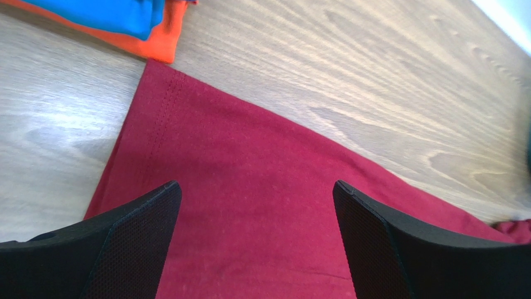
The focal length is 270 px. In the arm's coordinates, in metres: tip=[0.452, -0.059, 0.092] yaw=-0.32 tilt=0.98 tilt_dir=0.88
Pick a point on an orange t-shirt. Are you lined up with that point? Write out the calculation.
Orange t-shirt: at (155, 48)
Going straight down, the gripper lands at: (218, 179)
Offset right in the image ≈ -0.048 m
Offset up in the image ≈ 0.086 m
Image right, in the arm's axes = (cos(yaw), sin(yaw)) = (cos(-0.32), sin(-0.32)) = (0.949, -0.315)
Image up, in the arm's axes = (-sin(yaw), cos(yaw)) = (0.315, 0.949)
Move = offset right * image right + offset up * image up = -0.048 * (0.949, -0.315) + 0.086 * (0.315, 0.949) = (-0.018, 0.097) m
New position = tip + move = (0.452, -0.059) + (-0.018, 0.097) = (0.434, 0.038) m
Length of the move = sqrt((-0.018)^2 + 0.097^2) = 0.099 m
Lined up (within 0.02 m)? 0.099 >= 0.02, so no
